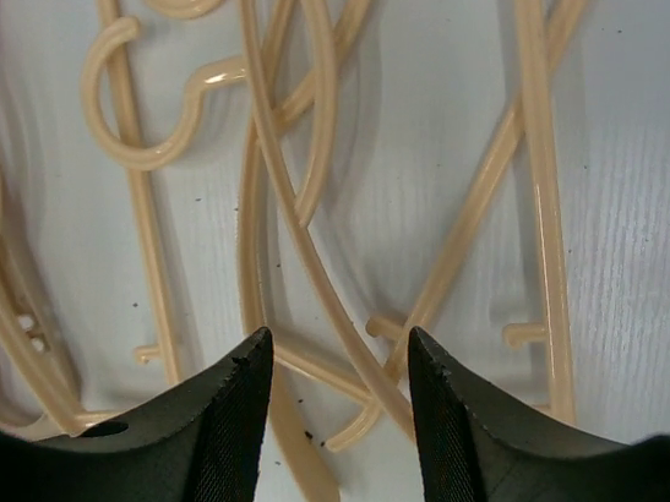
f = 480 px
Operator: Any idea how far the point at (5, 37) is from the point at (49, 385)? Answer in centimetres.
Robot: About 18 centimetres apart.
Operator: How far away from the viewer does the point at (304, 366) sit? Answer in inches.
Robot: Estimated at 9 inches.
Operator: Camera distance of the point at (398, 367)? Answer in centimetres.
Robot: That's 21 centimetres.
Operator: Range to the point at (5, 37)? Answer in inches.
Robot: I'd say 10 inches.
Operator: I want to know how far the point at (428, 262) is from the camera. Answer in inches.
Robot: It's about 8 inches away.
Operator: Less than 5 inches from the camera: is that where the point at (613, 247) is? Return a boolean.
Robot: False
